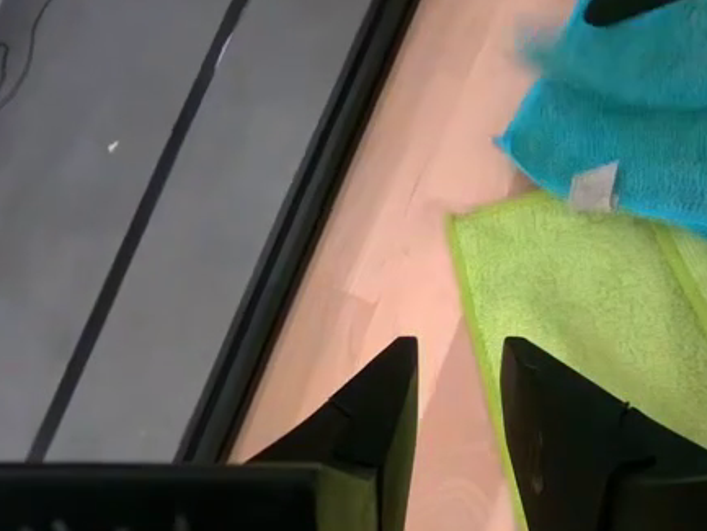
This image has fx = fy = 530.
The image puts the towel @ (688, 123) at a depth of 229 mm.
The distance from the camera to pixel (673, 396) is 209 mm.
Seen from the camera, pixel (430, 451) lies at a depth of 254 mm.
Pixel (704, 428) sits 197 mm from the camera.
